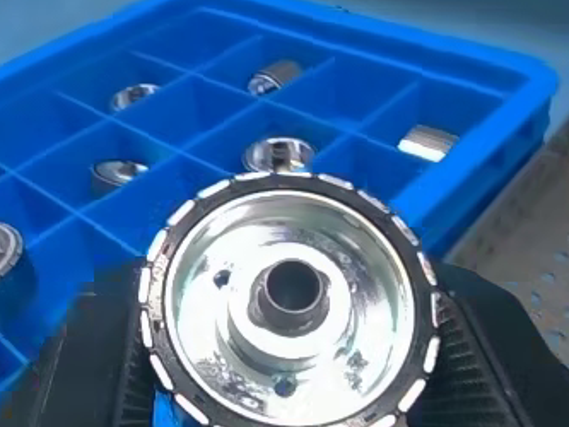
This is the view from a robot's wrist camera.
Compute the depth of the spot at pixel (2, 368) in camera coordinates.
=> 0.251m.
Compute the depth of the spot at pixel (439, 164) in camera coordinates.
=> 0.270m.
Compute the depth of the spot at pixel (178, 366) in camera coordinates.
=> 0.080m.
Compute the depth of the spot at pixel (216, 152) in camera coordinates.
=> 0.323m.
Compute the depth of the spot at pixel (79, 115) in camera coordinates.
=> 0.359m.
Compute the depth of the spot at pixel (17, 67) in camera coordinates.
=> 0.348m.
